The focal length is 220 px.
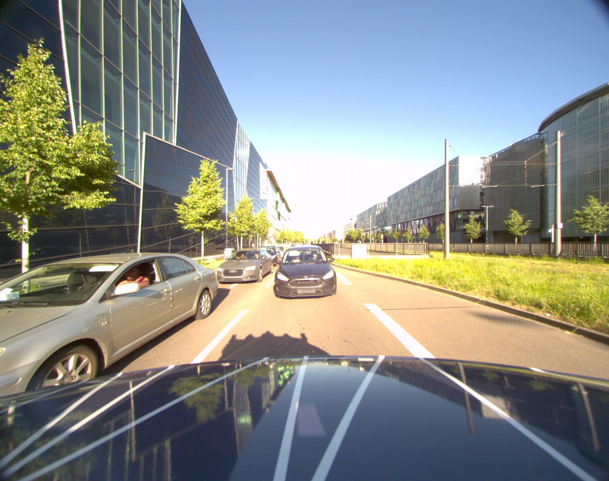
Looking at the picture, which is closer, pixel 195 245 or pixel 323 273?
pixel 323 273

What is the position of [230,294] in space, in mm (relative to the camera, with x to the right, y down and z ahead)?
(-2540, 1876, 7729)

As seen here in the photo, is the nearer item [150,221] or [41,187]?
[41,187]

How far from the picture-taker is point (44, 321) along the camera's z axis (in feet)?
7.65

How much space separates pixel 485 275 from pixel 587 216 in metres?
31.9

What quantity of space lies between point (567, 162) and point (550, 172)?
3.41 metres

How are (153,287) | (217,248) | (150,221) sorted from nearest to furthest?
(153,287) < (150,221) < (217,248)

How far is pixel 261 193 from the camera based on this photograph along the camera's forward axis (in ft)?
189

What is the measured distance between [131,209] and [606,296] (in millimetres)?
21733

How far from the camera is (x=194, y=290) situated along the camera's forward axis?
4.46m

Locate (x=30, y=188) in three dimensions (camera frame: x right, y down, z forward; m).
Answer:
(-6.95, -1.31, 5.78)

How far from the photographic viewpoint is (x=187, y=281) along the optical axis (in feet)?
14.4

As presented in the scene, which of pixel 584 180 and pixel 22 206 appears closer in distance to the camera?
pixel 22 206

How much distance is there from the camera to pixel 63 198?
6930 mm

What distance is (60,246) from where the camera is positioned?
1086cm

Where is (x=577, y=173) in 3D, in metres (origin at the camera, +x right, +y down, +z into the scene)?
(44.98, -10.95, 36.61)

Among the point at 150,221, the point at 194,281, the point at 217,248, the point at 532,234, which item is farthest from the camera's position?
the point at 532,234

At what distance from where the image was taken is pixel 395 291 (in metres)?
7.45

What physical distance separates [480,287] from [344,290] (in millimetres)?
4113

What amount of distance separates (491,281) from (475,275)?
79 centimetres

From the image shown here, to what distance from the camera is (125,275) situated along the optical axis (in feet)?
10.3

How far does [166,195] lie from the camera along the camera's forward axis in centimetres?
1896

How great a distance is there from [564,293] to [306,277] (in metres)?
7.29
